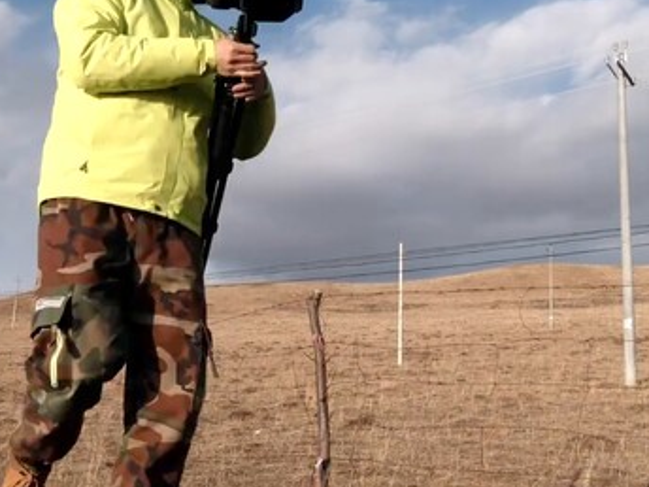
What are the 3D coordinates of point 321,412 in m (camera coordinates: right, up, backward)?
(-0.02, -0.80, -4.96)

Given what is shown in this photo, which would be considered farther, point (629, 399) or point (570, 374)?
point (570, 374)

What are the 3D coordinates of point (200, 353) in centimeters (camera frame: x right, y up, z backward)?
(-35, -31, -294)

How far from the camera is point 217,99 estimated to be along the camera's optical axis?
3.20m

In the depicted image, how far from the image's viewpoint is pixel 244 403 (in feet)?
41.8

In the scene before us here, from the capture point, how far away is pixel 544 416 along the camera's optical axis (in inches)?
462

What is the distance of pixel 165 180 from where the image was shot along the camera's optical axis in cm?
293

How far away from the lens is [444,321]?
32009mm

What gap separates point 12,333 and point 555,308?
66.2 ft

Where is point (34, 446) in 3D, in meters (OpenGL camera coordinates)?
(-0.82, -0.58, -2.87)

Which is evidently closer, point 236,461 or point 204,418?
point 236,461

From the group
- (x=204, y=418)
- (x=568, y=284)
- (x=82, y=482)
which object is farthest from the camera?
(x=568, y=284)

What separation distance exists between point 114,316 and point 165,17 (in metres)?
0.97

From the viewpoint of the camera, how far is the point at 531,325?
27.9 metres

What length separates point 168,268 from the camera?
2.93 m

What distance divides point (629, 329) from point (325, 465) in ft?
44.3

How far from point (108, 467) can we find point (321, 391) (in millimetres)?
3369

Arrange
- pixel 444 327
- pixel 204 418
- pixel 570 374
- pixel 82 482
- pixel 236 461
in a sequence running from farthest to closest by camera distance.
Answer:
pixel 444 327 → pixel 570 374 → pixel 204 418 → pixel 236 461 → pixel 82 482

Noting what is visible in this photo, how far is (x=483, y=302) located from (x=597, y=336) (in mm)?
21674

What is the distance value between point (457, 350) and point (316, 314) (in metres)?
16.5

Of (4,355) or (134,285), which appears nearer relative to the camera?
(134,285)

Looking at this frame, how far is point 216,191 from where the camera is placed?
3303mm

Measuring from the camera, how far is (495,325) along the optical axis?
2931cm
